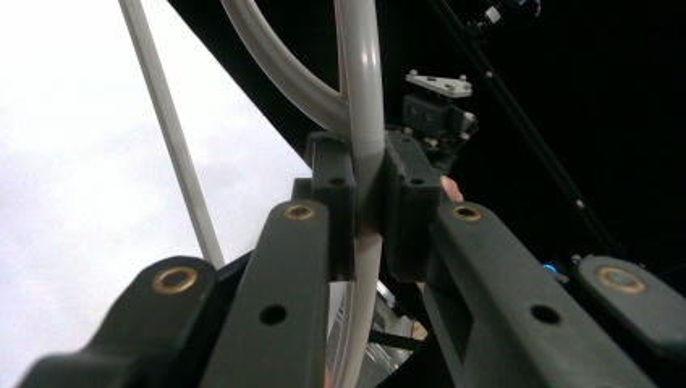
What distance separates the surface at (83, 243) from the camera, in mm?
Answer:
231 mm.
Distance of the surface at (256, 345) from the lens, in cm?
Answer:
4.8 cm.
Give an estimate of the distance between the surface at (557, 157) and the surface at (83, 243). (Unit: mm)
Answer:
1159 mm.
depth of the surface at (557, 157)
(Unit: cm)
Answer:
104.4 cm.
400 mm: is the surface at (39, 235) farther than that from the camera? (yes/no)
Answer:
No.
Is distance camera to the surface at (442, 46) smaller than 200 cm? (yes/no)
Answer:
Yes.
